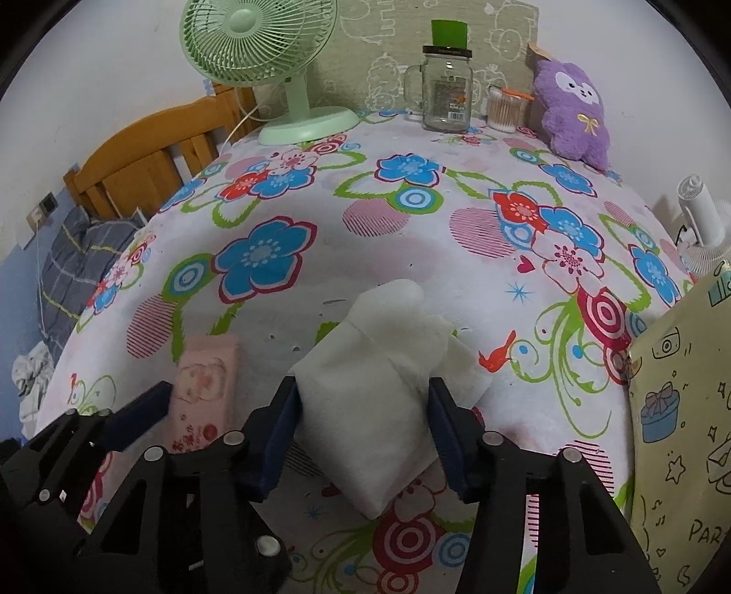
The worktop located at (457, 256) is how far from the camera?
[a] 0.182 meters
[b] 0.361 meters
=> a
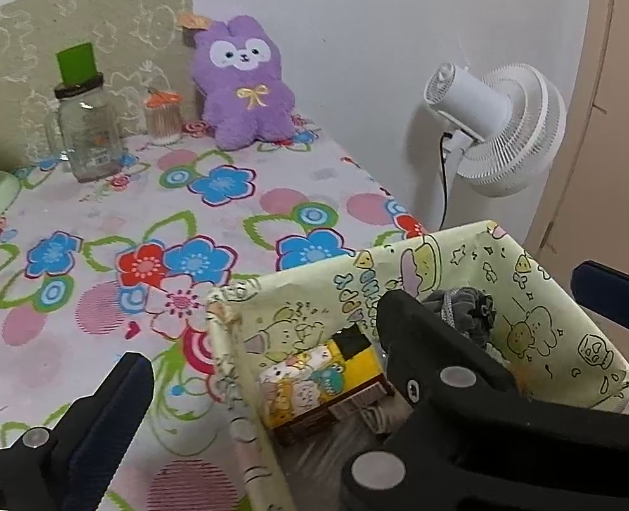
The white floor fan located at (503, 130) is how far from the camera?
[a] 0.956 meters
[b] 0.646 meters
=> b
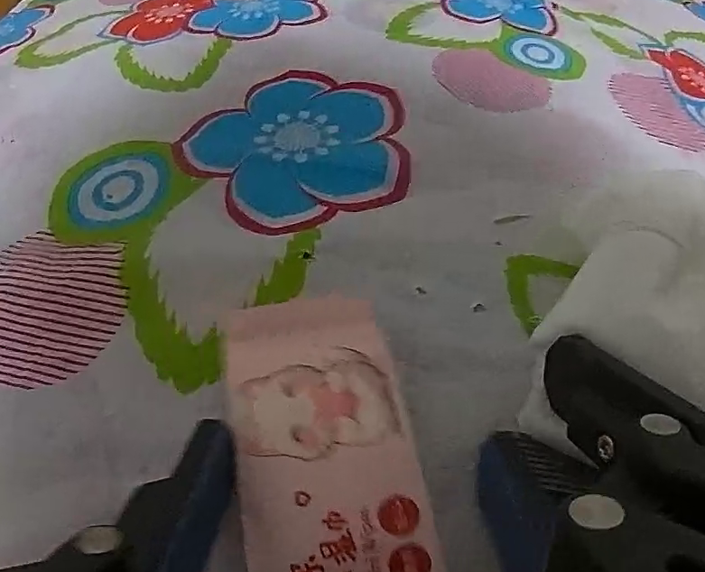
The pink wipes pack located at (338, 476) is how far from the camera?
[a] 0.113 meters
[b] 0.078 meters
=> a
